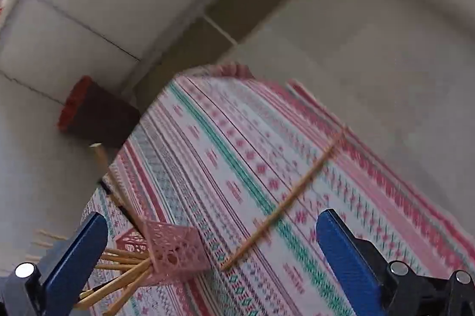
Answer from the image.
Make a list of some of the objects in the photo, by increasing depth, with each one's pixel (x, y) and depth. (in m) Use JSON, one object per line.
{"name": "wooden stick", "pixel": [305, 181], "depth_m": 0.296}
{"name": "pink plastic basket", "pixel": [177, 253], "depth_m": 0.307}
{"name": "brown bin", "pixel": [90, 112], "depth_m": 0.942}

